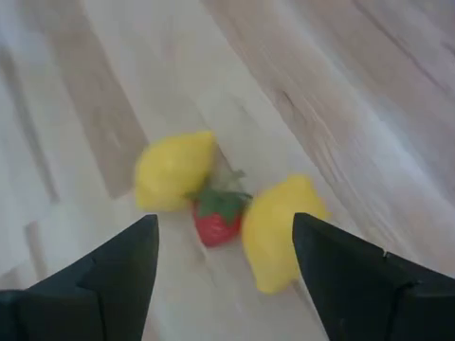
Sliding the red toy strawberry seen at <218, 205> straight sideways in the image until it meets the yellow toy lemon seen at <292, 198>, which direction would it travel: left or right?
Right

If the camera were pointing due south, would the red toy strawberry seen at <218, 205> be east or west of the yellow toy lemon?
East

